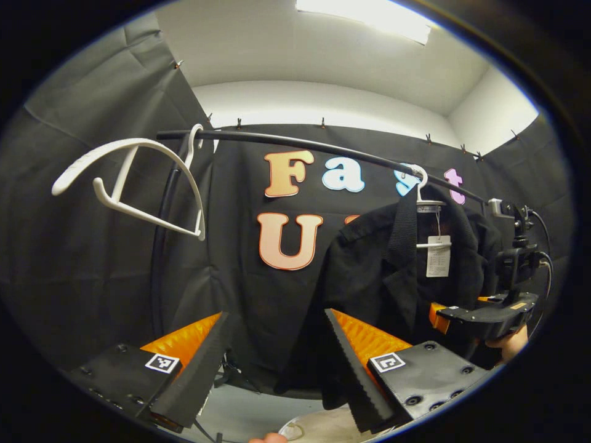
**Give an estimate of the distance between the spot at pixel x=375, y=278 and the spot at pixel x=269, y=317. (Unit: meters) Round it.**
It's about 0.83 m.

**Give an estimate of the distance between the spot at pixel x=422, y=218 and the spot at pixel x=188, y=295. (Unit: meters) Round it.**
It's about 1.00 m.

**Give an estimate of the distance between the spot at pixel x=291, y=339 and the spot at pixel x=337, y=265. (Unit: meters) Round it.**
It's about 0.86 m.

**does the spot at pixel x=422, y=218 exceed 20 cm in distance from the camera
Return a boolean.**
True

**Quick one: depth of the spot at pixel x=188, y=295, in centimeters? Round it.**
Somewhere near 80 cm.

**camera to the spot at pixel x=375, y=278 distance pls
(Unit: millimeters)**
The depth is 338 mm.

